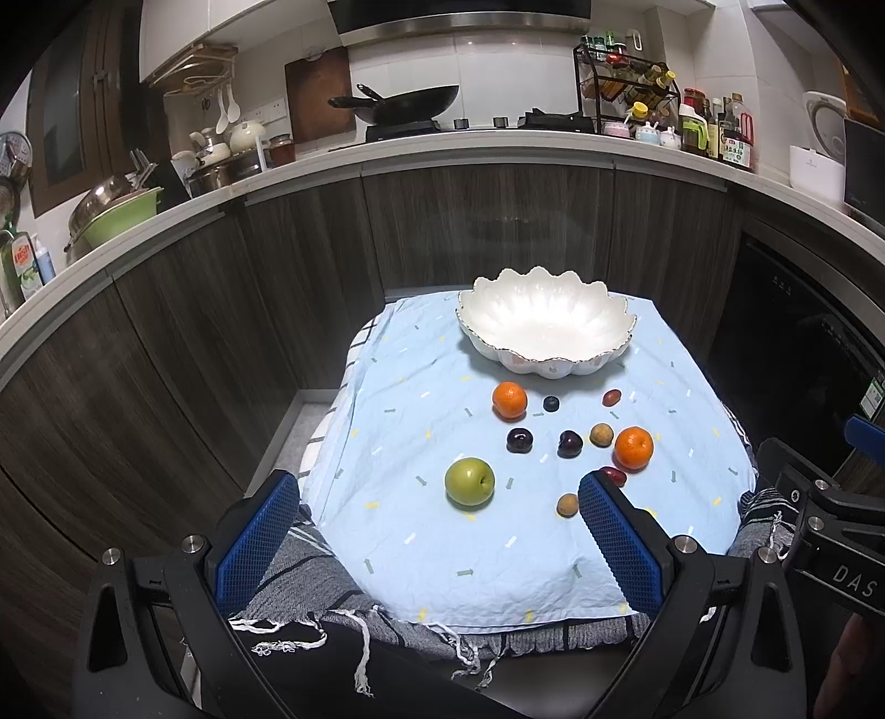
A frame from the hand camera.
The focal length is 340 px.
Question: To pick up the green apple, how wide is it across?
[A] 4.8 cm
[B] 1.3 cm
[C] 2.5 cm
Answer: [A] 4.8 cm

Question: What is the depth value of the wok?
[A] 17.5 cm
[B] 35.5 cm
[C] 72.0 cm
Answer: [C] 72.0 cm

